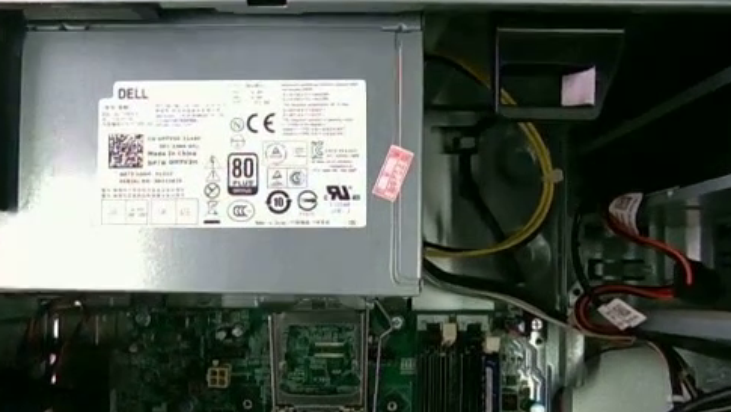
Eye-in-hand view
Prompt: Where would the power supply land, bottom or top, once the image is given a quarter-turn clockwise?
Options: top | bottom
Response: top

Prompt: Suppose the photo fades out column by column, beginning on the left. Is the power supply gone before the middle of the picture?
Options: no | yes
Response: yes

